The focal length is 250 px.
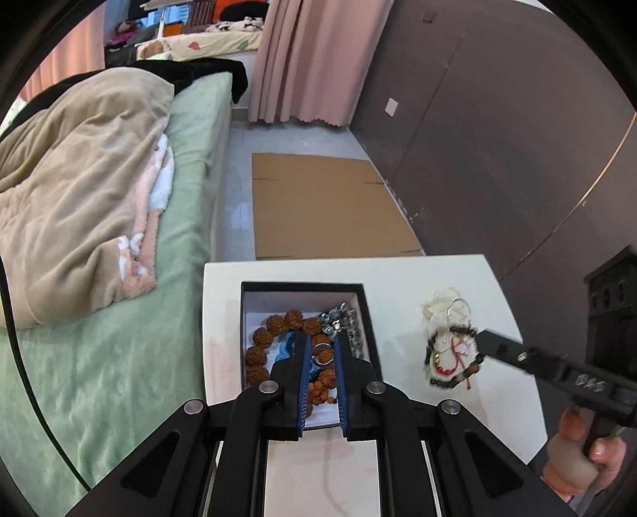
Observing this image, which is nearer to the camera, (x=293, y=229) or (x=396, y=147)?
(x=293, y=229)

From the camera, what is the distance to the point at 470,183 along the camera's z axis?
0.693 meters

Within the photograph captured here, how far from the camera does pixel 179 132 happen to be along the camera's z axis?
0.398 m

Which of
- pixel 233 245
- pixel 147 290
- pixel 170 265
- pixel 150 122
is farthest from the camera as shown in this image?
pixel 233 245

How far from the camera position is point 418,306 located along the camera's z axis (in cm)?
28.1

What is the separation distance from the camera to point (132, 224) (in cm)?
22.6

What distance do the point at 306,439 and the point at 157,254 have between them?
0.832ft

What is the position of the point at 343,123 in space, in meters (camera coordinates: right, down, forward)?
(0.153, -1.006, 1.386)

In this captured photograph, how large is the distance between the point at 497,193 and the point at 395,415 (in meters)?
0.813

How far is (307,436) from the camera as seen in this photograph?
7.06 inches

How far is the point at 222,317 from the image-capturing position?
8.67 inches

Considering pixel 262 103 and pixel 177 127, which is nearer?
pixel 177 127

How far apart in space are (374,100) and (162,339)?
152.1cm

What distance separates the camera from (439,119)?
753 millimetres

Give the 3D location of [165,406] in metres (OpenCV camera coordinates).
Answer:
(-0.139, 0.116, 0.164)

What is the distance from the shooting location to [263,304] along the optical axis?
0.689 feet

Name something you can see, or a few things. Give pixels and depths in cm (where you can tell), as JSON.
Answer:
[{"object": "ring", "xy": [319, 355]}, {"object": "box", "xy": [303, 284], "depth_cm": 20.0}]

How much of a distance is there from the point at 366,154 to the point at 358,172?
0.261 metres
